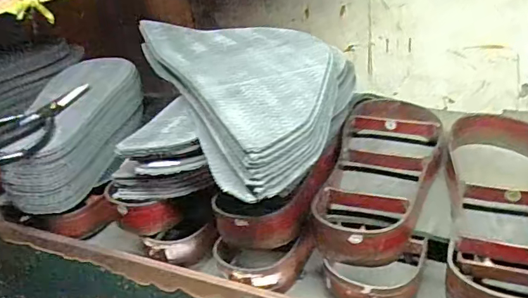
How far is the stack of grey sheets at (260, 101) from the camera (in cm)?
52.2
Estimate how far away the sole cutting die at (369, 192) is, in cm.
52.6
